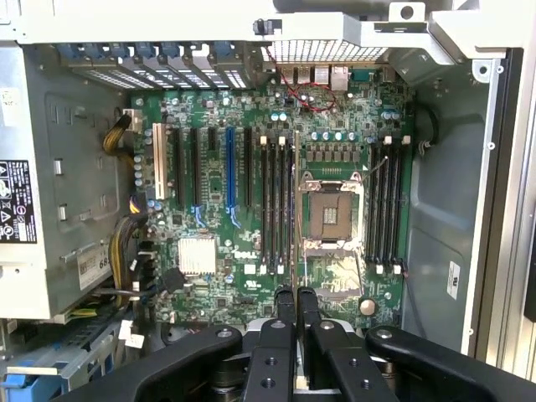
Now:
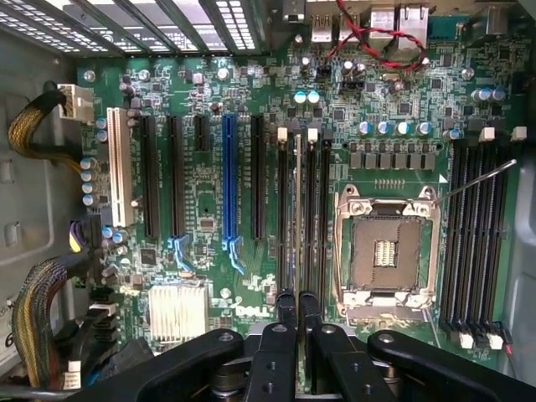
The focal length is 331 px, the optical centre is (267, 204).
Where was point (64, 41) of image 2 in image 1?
[127, 83]
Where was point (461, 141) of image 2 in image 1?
[375, 144]
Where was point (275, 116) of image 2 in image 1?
[259, 128]
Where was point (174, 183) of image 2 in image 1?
[195, 171]
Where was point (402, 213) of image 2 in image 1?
[340, 190]
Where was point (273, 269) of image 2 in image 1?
[258, 226]
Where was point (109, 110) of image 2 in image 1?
[154, 124]
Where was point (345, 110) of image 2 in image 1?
[303, 124]
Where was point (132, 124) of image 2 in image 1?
[168, 133]
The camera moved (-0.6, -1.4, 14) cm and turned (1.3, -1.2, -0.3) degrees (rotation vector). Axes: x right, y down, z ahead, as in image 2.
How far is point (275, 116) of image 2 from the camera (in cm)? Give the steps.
Same point in image 1: (259, 128)
Lens distortion: small
With the camera's turn undone = (259, 128) rotated by (-1.3, 1.2, 0.3) degrees = (266, 136)
Parallax in y = 136 - 116 = 20 px
Pixels from centre = 136 - 204 = -68 px
Depth = (focal length × move down - pixels from centre × move ahead) / parallax = (331 × (-1.4) - (-68) × 14) / 20 = (-463.4 - (-952)) / 20 = 488.6 / 20 = 24.4 cm
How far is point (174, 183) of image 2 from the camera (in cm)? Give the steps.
Same point in image 1: (195, 171)
Lens distortion: small
With the camera's turn undone = (195, 171) rotated by (-1.3, 1.2, 0.3) degrees = (203, 178)
Parallax in x = 203 - 174 = 29 px
Pixels from centre = 203 - 267 = -64 px
Depth = (focal length × move right - pixels from centre × move ahead) / parallax = (331 × (-0.6) - (-64) × 14) / 29 = (-198.6 - (-896)) / 29 = 697.4 / 29 = 24.0 cm
